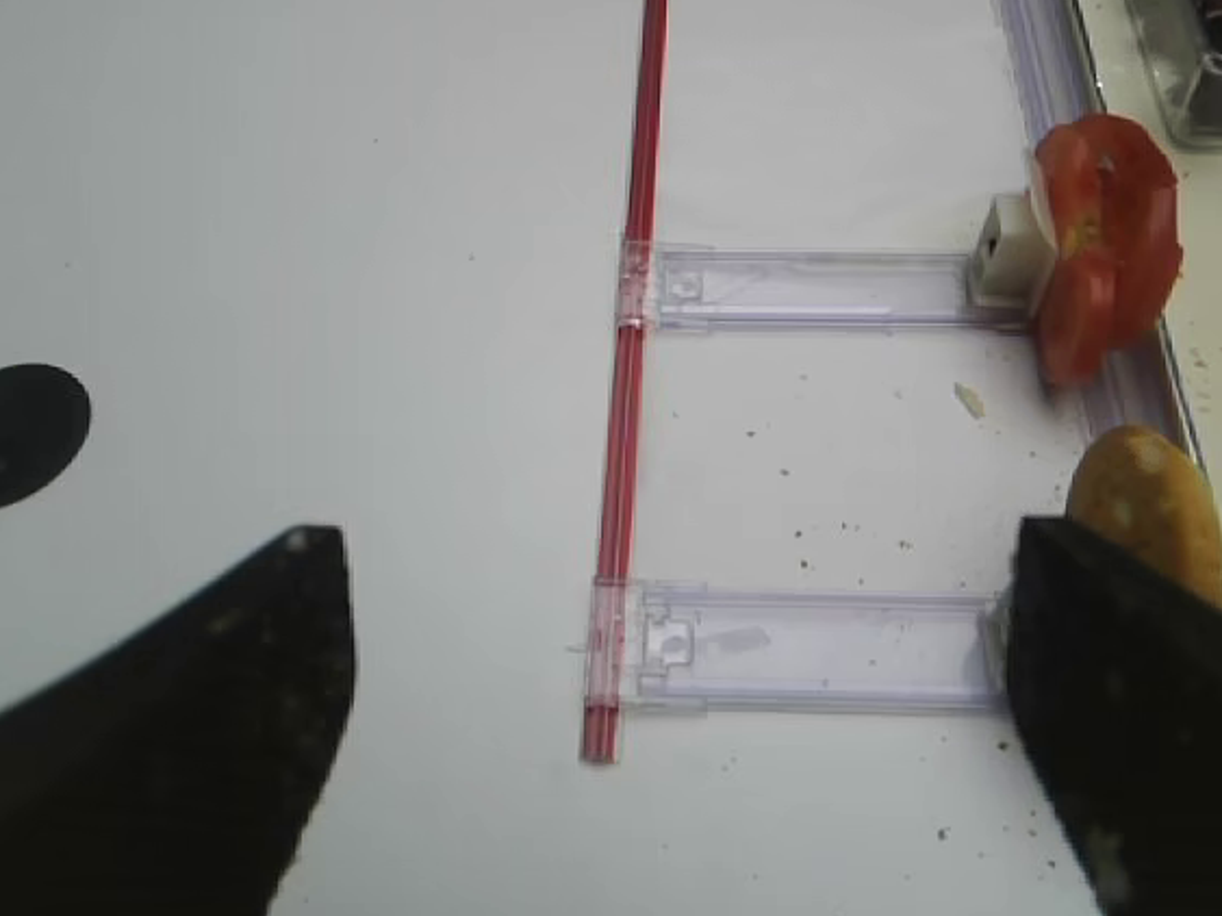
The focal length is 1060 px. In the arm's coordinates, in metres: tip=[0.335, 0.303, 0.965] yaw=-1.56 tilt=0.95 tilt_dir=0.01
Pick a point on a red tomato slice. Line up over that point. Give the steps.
Red tomato slice: at (1079, 300)
Where the gripper would land: (677, 867)
Error right in the image ≈ 0.131 m
Error up in the image ≈ 0.157 m
Image right, in the arm's axes = (cos(yaw), sin(yaw)) = (cos(-1.56), sin(-1.56)) = (0.011, -1.000)
Image up, in the arm's axes = (-sin(yaw), cos(yaw)) = (1.000, 0.011)
Move = error right × image right + error up × image up = 0.131 × (0.011, -1.000) + 0.157 × (1.000, 0.011) = (0.158, -0.129) m
Target = tip + move = (0.335, 0.303) + (0.158, -0.129) = (0.493, 0.174) m
Length of the move = √(0.158² + (-0.129)²) = 0.204 m
Lined up before the move (within 0.02 m)? 0.204 ≥ 0.02, so no
